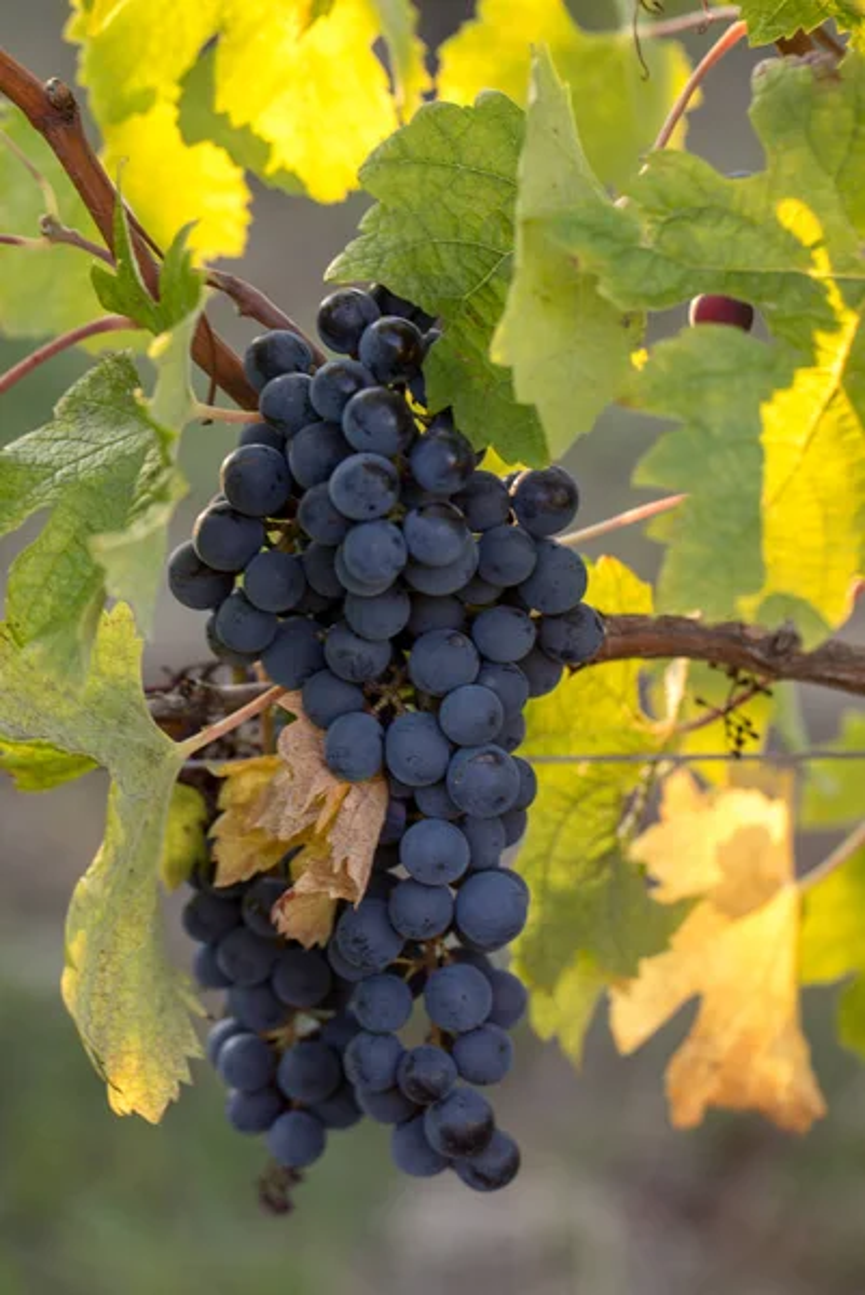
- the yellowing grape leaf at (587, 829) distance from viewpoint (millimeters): 531
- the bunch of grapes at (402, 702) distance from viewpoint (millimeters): 434
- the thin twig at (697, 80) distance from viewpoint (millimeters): 486
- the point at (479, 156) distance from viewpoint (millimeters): 429
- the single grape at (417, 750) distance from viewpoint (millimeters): 421
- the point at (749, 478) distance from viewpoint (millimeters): 397
